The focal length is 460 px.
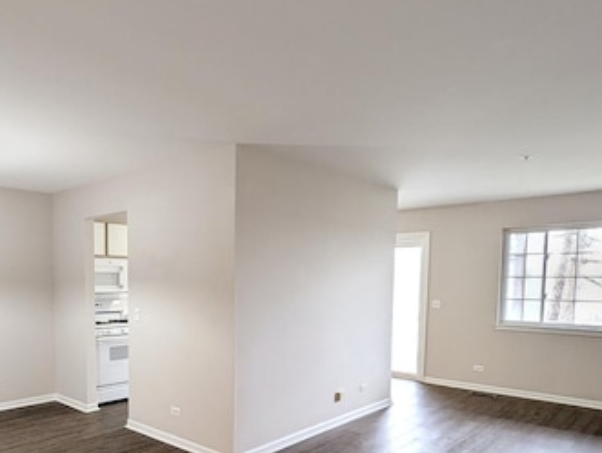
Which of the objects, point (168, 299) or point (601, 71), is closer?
point (601, 71)

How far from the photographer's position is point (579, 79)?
3.11 m

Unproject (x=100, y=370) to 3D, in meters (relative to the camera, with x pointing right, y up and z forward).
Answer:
(-2.52, -1.79, 5.16)

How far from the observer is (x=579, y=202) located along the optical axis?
6.79 m

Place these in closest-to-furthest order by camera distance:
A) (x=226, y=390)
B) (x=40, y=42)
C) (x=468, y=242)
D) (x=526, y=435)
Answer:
1. (x=40, y=42)
2. (x=226, y=390)
3. (x=526, y=435)
4. (x=468, y=242)

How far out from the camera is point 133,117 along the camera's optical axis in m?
3.20

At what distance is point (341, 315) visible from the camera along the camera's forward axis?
16.7 feet

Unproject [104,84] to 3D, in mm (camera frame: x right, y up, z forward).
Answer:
(-1164, 808, 2662)

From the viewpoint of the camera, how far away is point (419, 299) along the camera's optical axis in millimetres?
7687

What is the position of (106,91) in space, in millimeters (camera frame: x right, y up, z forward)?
(-1198, 797, 2762)

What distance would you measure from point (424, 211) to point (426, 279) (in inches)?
41.6

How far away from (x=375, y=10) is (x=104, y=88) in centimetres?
154

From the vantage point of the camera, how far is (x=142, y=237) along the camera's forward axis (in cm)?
448

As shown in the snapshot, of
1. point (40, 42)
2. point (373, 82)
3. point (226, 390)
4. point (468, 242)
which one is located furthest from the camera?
point (468, 242)

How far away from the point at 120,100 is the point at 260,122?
1.00m

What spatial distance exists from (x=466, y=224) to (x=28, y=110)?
6.19 meters

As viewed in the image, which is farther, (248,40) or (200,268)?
(200,268)

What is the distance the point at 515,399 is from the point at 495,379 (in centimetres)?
40

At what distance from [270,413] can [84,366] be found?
2566 millimetres

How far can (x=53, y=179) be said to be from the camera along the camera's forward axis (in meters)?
4.88

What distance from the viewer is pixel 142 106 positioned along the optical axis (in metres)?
3.02

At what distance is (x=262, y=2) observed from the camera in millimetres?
2062

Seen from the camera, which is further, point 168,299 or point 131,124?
point 168,299
